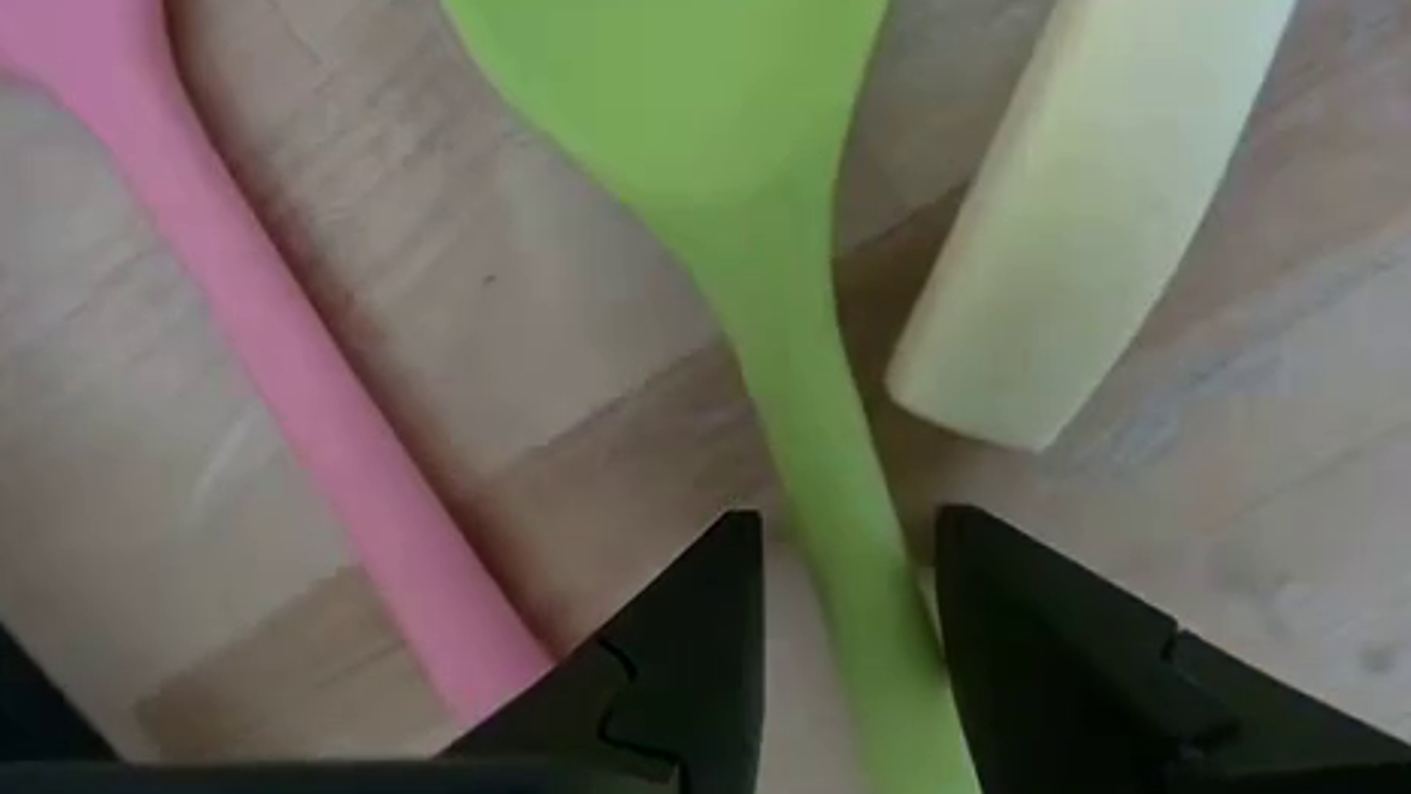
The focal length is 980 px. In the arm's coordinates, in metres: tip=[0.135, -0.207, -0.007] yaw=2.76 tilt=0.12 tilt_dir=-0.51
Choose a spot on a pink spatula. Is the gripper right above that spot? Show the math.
Pink spatula: at (107, 89)
Going straight down, the gripper lands at: (841, 525)
Gap right in the image: about -0.088 m
Gap up in the image: about 0.049 m
Image right, in the arm's axes = (cos(yaw), sin(yaw)) = (cos(2.76), sin(2.76)) = (-0.928, 0.372)
Image up, in the arm's axes = (-sin(yaw), cos(yaw)) = (-0.372, -0.928)
Move = gap right * image right + gap up * image up = -0.088 * (-0.928, 0.372) + 0.049 * (-0.372, -0.928) = (0.063, -0.078) m
Target = tip + move = (0.135, -0.207) + (0.063, -0.078) = (0.198, -0.285) m
Distance to move = sqrt(0.063^2 + (-0.078)^2) = 0.100 m
Lined up (within 0.02 m)? 0.100 >= 0.02, so no
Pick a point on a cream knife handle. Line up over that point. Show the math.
Cream knife handle: at (1140, 119)
Going straight down, the gripper lands at: (841, 525)
Gap right in the image: about 0.028 m
Gap up in the image: about 0.046 m
Image right, in the arm's axes = (cos(yaw), sin(yaw)) = (cos(2.76), sin(2.76)) = (-0.928, 0.372)
Image up, in the arm's axes = (-sin(yaw), cos(yaw)) = (-0.372, -0.928)
Move = gap right * image right + gap up * image up = 0.028 * (-0.928, 0.372) + 0.046 * (-0.372, -0.928) = (-0.043, -0.032) m
Target = tip + move = (0.135, -0.207) + (-0.043, -0.032) = (0.092, -0.239) m
Distance to move = sqrt((-0.043)^2 + (-0.032)^2) = 0.054 m
Lined up already (within 0.02 m)? 0.054 >= 0.02, so no
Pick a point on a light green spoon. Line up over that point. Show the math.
Light green spoon: at (679, 62)
Going straight down, the gripper lands at: (841, 525)
Gap right in the image: about -0.017 m
Gap up in the image: about 0.051 m
Image right, in the arm's axes = (cos(yaw), sin(yaw)) = (cos(2.76), sin(2.76)) = (-0.928, 0.372)
Image up, in the arm's axes = (-sin(yaw), cos(yaw)) = (-0.372, -0.928)
Move = gap right * image right + gap up * image up = -0.017 * (-0.928, 0.372) + 0.051 * (-0.372, -0.928) = (-0.003, -0.054) m
Target = tip + move = (0.135, -0.207) + (-0.003, -0.054) = (0.132, -0.261) m
Distance to move = sqrt((-0.003)^2 + (-0.054)^2) = 0.054 m
Lined up already (within 0.02 m)? 0.054 >= 0.02, so no
